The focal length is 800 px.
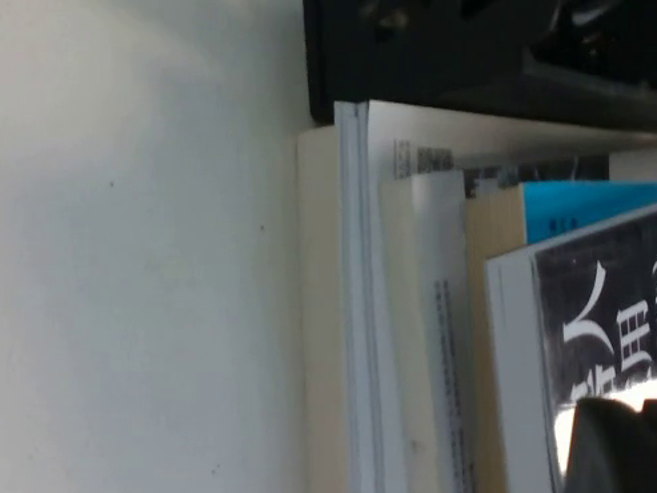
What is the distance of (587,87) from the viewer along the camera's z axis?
0.292 m

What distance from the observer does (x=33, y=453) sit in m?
0.231

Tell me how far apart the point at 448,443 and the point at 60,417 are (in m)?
0.122

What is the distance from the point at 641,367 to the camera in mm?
286

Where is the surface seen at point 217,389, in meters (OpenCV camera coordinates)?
(-0.038, 0.050, 0.279)

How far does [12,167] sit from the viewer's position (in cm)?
23.5

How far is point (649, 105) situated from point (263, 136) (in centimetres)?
16.7

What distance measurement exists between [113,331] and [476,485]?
5.15 inches

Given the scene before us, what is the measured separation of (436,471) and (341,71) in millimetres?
149

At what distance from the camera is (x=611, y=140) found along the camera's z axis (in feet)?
1.289

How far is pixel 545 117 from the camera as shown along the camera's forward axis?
34.5 cm

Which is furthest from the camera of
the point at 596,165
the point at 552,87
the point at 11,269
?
the point at 596,165

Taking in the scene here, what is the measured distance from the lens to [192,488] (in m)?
0.268

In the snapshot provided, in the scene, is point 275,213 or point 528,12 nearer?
point 528,12

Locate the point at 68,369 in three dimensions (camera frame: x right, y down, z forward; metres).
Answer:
(-0.078, 0.037, 0.241)

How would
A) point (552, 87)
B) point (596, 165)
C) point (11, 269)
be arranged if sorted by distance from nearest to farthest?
point (11, 269) < point (552, 87) < point (596, 165)

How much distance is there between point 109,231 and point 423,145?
11.5 cm

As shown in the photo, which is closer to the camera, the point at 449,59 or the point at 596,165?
the point at 449,59

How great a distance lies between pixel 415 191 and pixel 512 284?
0.045 metres

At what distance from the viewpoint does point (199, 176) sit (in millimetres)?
282

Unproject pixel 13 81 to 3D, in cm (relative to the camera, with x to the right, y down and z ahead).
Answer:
(-9.3, -4.9, 23.8)

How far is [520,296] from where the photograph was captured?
24.5 cm

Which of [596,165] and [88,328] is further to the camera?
[596,165]
